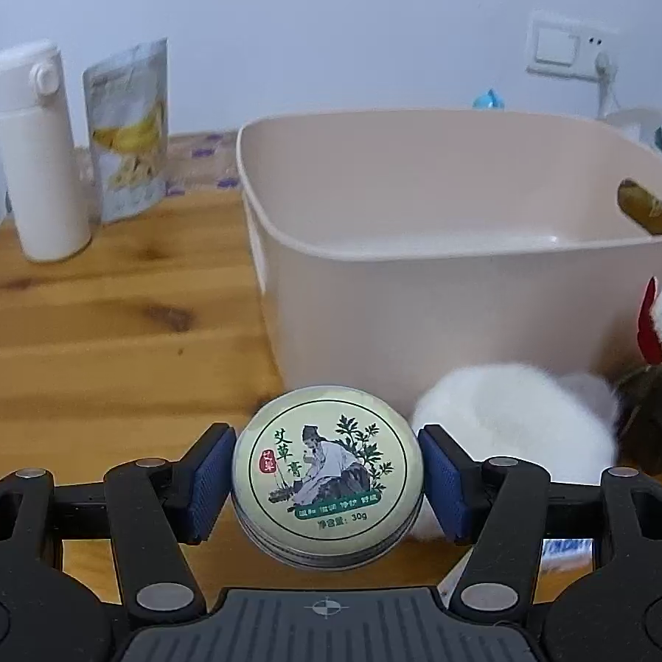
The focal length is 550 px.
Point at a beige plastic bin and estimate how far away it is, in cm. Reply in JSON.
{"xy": [357, 220], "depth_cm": 42.5}
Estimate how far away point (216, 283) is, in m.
0.409
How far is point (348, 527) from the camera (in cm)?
12.3
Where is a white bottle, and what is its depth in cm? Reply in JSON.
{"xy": [25, 77], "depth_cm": 33.8}
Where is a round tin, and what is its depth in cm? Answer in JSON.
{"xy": [328, 472], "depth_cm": 13.0}
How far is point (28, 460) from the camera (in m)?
0.267
